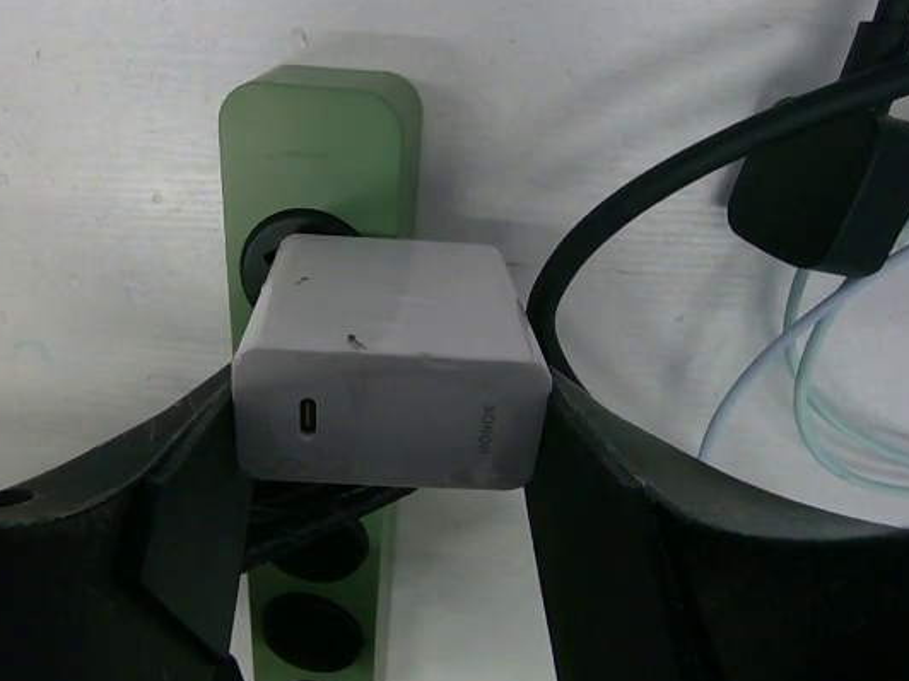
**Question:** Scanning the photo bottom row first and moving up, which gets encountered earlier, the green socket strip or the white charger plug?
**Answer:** The white charger plug.

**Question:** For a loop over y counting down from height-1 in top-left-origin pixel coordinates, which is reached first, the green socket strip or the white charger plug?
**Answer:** The white charger plug.

